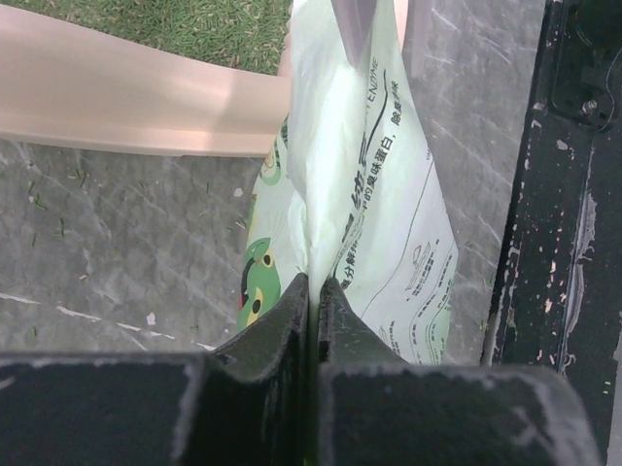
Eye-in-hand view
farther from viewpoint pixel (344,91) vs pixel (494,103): Pixel (494,103).
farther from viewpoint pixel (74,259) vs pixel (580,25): Pixel (580,25).
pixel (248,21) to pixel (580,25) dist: 30.7 cm.
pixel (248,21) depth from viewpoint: 33.5 cm.
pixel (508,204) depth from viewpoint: 35.6 cm.
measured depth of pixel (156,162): 32.6 cm.
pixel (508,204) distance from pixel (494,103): 9.4 cm.
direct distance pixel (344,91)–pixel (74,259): 25.6 cm.
